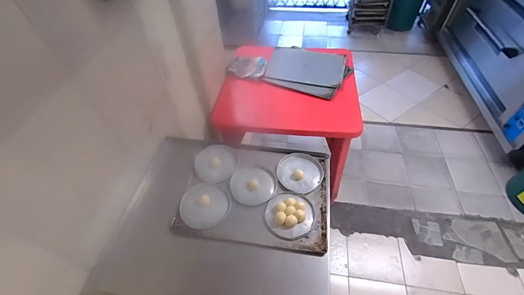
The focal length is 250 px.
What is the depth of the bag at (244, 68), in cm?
147.2
